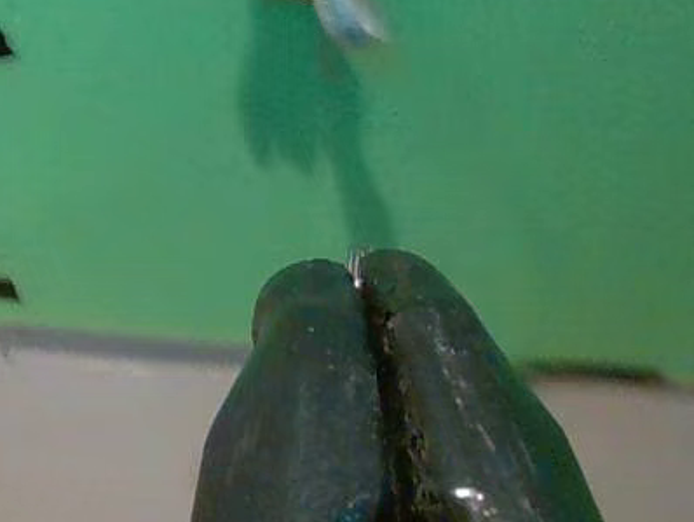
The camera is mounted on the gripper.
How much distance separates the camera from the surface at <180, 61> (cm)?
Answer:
Roughly 27.2 cm.
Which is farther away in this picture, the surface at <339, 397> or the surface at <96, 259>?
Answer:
The surface at <96, 259>.
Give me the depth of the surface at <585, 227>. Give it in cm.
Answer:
Roughly 30.0 cm.
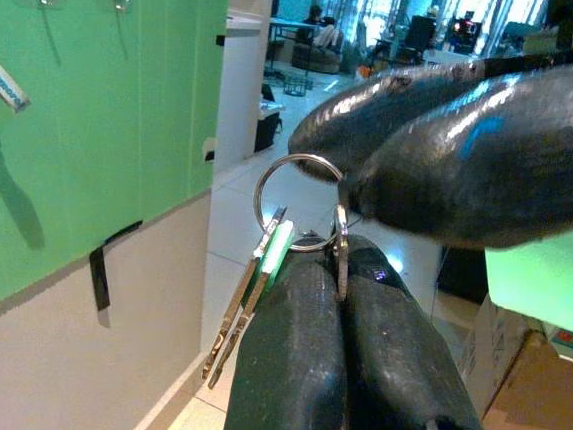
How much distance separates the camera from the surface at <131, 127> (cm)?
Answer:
Roughly 46.9 cm.
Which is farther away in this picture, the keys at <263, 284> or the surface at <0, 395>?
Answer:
The surface at <0, 395>.
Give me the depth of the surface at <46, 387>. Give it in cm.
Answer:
Roughly 49.0 cm.
